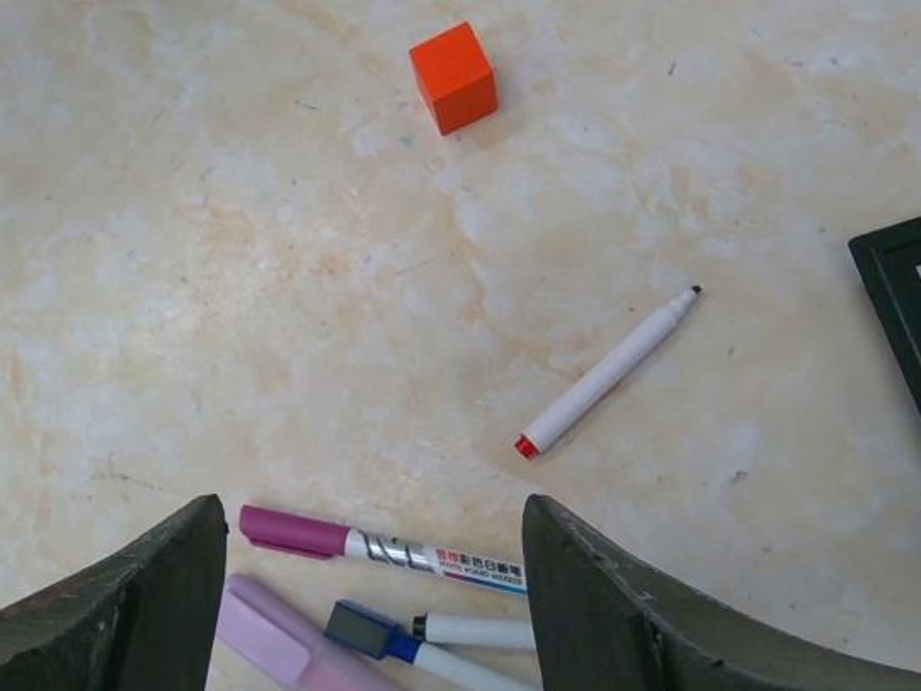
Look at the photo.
In which direction and by how much should the end effector translate sideways to align with the white pen @ (545,429) in inches? Tell me briefly.
Answer:
Estimate: 2.3 inches to the right.
Are the gripper and the lilac highlighter aligned to within 2 inches?
Answer:
no
Still short of the white pen @ (545,429) after the jaws advance 2 inches straight ahead?
Answer:
yes
